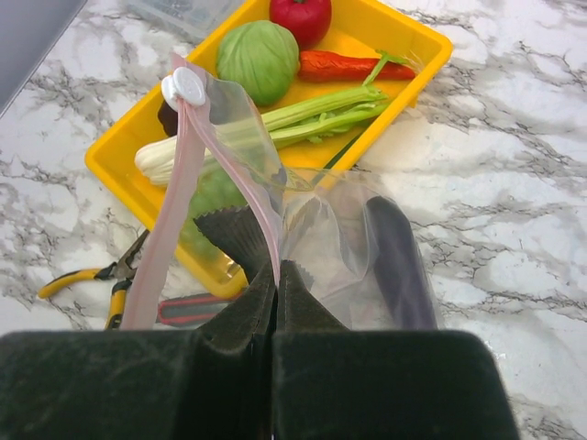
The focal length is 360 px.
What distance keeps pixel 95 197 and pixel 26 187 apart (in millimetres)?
110

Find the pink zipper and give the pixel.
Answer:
[261,196]

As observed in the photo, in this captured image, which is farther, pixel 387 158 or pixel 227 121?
pixel 387 158

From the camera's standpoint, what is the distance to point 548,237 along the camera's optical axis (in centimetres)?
37.6

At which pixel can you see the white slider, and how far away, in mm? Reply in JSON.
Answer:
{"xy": [184, 87], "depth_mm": 137}

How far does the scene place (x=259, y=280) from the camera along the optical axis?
0.12 meters

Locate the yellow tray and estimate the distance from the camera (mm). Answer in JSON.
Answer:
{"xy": [417, 50], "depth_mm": 423}

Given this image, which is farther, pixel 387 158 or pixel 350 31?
pixel 350 31

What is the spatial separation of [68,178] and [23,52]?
0.27 m

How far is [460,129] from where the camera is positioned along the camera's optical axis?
1.400ft

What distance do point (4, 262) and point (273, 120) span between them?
15.23 inches

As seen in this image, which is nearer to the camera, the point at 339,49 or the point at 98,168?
the point at 98,168

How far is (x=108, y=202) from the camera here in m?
0.46

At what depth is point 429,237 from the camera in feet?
1.29

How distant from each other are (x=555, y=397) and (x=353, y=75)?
401mm

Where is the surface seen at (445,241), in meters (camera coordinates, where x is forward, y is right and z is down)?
(0.389, 0.162, 0.021)

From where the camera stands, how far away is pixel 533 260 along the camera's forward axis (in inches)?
14.62

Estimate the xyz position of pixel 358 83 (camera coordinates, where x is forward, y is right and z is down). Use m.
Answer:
(0.458, 0.079, -0.176)

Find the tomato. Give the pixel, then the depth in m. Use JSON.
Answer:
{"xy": [302, 14], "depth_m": 0.429}

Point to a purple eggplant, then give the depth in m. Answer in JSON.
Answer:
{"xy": [396, 258], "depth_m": 0.360}

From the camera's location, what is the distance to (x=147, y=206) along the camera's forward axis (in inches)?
16.07

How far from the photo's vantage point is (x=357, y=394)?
3.0cm
